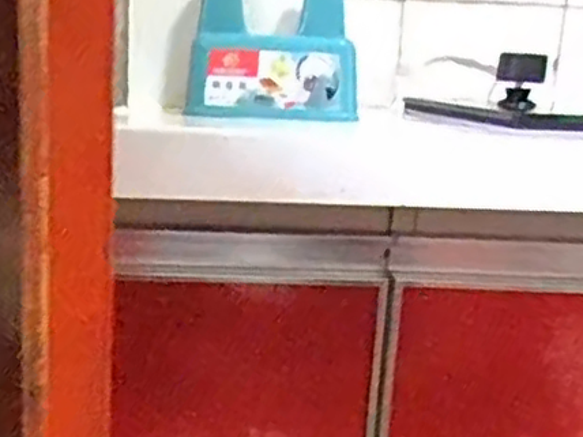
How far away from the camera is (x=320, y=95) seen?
0.596 metres

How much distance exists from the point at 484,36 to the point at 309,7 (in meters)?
0.452

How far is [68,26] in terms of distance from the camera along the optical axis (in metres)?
0.192

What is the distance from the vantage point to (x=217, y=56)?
0.587 m

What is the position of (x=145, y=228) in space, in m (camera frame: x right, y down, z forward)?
(-0.104, 0.007, 0.575)

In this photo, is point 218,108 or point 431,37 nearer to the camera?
point 218,108

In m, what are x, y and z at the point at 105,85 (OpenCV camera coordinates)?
(-0.045, -0.032, 0.197)

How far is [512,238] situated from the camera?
607 mm

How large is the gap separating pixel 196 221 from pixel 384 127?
33.0 cm

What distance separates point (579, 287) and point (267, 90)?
10.62 inches

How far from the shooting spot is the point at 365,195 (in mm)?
917

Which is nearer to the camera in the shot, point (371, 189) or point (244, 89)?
point (244, 89)

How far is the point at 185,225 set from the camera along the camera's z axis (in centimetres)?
57.9

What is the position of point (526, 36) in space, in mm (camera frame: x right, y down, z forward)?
(279, -218, 1029)

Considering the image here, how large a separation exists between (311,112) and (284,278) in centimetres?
12.2

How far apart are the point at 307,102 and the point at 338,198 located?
328 mm

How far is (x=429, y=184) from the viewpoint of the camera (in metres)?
0.875

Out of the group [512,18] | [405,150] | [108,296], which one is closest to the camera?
[108,296]

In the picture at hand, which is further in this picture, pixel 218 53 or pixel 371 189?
pixel 371 189

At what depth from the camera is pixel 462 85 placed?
39.75 inches

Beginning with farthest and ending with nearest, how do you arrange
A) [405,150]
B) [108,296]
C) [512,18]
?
[512,18] → [405,150] → [108,296]

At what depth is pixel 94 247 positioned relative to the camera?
0.204 m

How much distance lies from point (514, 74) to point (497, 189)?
148mm
